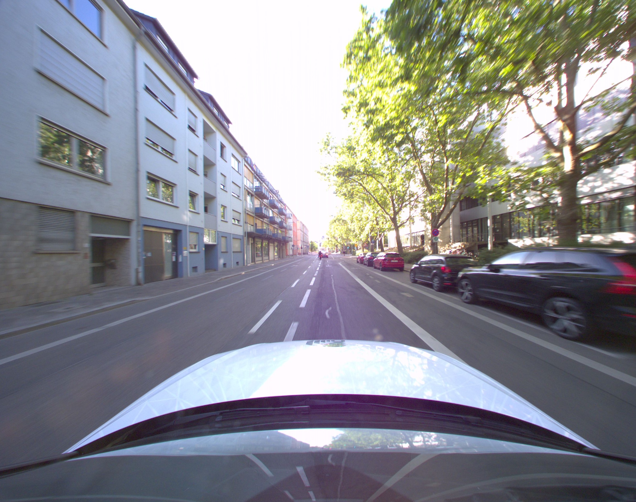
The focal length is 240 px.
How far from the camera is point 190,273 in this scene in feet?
52.4

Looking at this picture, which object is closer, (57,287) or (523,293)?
(523,293)

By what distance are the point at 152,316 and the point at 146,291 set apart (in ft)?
17.3

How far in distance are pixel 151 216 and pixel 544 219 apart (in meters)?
18.0

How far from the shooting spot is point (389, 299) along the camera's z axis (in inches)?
291

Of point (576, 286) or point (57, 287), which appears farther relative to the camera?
point (57, 287)

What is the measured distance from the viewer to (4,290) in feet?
22.1

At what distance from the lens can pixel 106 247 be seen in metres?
11.3

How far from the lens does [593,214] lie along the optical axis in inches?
751

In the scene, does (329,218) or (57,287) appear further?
(329,218)

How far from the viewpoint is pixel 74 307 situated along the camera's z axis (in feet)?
22.9

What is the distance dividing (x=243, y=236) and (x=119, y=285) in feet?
50.3

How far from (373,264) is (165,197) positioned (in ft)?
58.8

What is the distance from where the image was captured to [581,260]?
4221 millimetres

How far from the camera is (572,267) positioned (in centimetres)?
428

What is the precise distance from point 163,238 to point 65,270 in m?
5.66

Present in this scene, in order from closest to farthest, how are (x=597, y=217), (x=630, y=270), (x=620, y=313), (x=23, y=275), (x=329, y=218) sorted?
(x=620, y=313) → (x=630, y=270) → (x=23, y=275) → (x=597, y=217) → (x=329, y=218)

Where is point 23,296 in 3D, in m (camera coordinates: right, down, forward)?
(-8.96, 1.39, 7.13)

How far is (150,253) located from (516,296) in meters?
15.5

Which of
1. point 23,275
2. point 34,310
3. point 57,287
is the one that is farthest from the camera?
point 57,287

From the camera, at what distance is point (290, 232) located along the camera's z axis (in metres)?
61.9

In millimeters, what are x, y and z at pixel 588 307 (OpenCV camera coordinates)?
(4264, 926, 3819)

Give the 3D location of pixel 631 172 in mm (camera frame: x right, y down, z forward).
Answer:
(21229, -5201, 16317)
